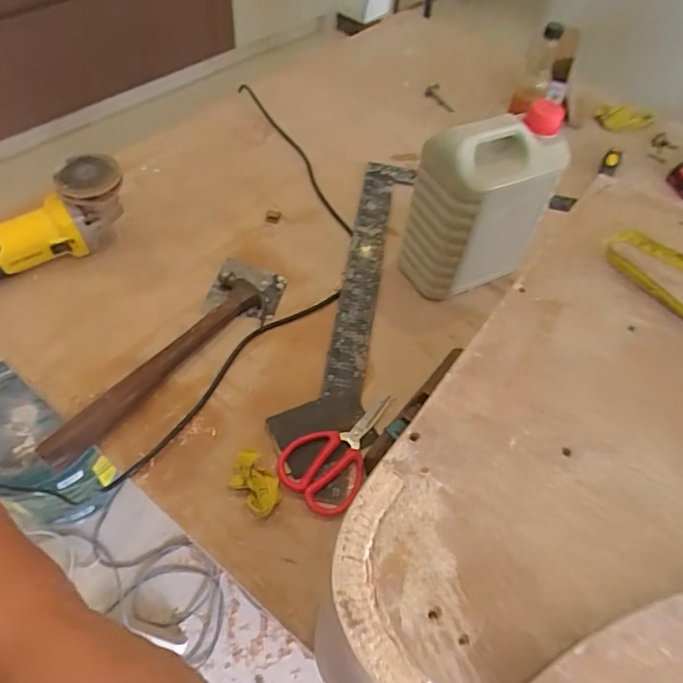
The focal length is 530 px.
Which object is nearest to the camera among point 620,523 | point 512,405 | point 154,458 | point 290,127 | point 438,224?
point 620,523

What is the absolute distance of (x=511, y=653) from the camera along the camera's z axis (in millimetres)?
271

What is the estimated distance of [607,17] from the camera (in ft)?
3.77

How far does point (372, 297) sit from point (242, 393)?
222 millimetres

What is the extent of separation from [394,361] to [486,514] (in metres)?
0.37

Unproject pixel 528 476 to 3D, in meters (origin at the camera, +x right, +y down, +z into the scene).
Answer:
(0.118, 0.085, 0.333)

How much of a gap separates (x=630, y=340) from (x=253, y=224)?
563 millimetres

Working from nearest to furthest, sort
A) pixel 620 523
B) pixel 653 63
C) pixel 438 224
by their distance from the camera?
pixel 620 523
pixel 438 224
pixel 653 63

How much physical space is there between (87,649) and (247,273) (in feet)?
1.86

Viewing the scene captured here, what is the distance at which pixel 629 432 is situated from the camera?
0.36 metres

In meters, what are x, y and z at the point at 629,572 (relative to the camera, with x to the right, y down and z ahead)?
(0.165, 0.132, 0.302)

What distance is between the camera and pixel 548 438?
0.35 metres

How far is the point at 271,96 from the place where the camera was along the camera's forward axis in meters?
1.10

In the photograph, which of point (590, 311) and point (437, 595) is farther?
point (590, 311)

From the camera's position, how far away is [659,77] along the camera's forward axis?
127.4 cm

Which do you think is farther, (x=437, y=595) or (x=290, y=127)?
(x=290, y=127)

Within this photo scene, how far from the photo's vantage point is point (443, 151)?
23.33 inches

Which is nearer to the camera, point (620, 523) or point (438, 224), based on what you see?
point (620, 523)

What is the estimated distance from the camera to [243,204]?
816 millimetres

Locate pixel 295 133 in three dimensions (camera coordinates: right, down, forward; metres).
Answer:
(-0.098, -0.447, 1.134)

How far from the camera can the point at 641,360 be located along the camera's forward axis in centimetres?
39.5

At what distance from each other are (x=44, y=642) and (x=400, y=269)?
62.1cm

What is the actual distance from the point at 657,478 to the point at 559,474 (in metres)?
0.06
